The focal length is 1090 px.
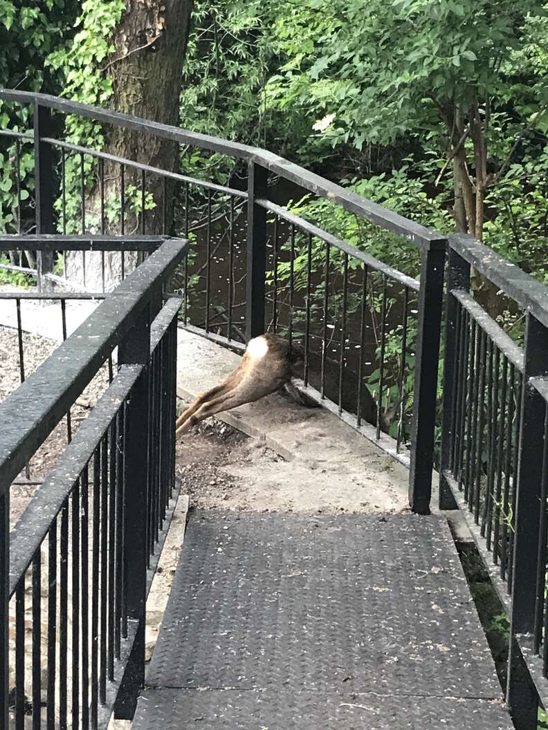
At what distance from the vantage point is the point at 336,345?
1237 centimetres

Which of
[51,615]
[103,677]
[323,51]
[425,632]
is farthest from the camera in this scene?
[323,51]

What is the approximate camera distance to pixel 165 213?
23.0ft

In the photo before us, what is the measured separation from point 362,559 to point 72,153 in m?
5.50

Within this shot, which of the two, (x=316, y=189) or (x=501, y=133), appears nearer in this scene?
(x=316, y=189)

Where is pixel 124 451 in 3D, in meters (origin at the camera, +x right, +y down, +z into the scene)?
(-0.37, 0.21, 2.68)

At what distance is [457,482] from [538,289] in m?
1.28

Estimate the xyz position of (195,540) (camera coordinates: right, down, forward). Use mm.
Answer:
(-288, 644, 4000)

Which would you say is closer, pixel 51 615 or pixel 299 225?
pixel 51 615

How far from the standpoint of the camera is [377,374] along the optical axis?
809 cm

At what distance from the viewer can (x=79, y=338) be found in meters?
2.07

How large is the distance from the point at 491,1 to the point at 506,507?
12.7 feet

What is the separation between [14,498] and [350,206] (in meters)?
1.90

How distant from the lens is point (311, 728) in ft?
9.51

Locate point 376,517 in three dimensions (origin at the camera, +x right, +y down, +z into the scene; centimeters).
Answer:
(39, 58, 417)

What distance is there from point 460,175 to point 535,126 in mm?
827

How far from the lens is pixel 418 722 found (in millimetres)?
2926

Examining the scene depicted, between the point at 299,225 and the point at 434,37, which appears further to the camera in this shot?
the point at 434,37

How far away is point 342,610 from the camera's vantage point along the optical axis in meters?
3.49

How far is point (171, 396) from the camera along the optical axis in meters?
3.61

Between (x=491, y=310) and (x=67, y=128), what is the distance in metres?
3.50

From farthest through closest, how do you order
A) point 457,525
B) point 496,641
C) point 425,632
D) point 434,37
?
point 434,37 → point 496,641 → point 457,525 → point 425,632

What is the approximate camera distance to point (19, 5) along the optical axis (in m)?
9.36
